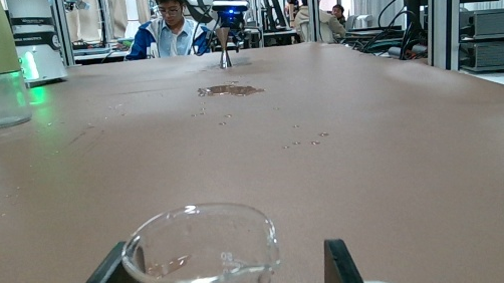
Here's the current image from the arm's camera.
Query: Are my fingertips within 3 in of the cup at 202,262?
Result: yes
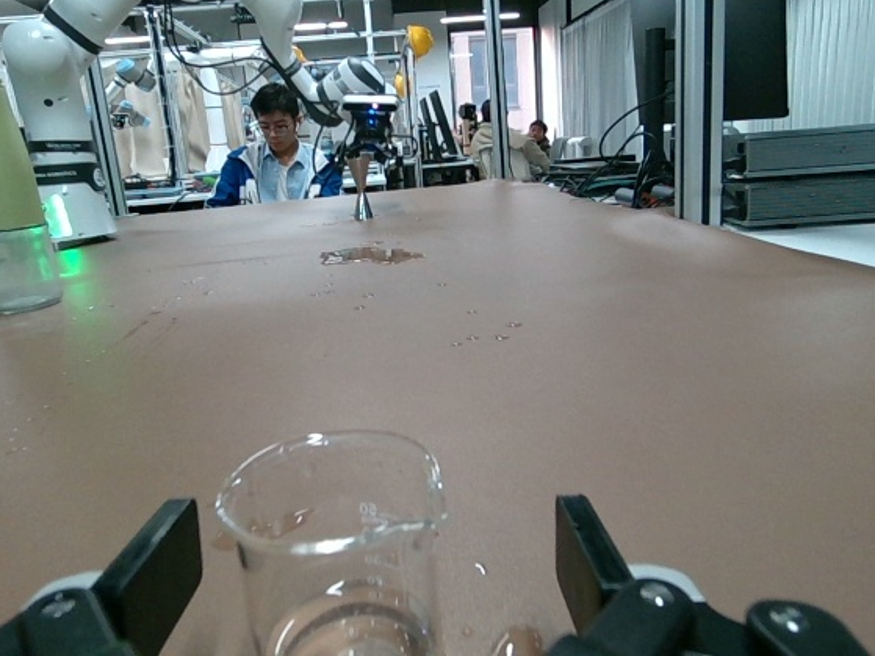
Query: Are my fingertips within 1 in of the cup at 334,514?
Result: no
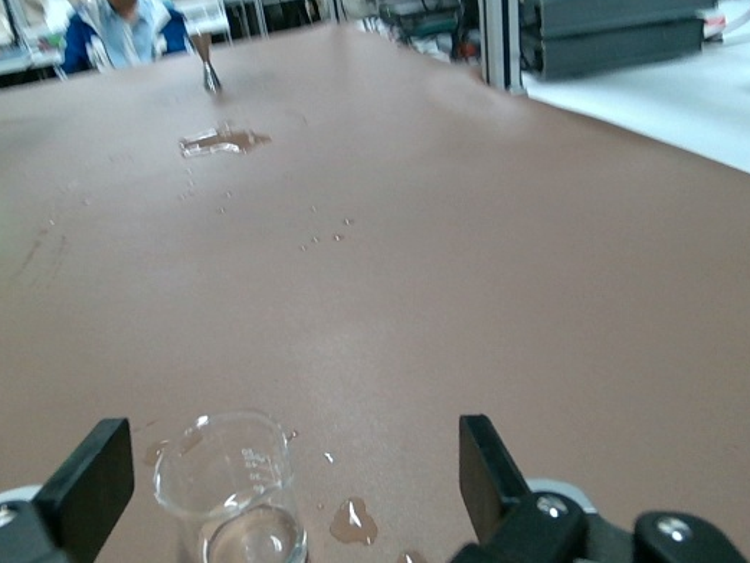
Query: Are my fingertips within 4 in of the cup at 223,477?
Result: no
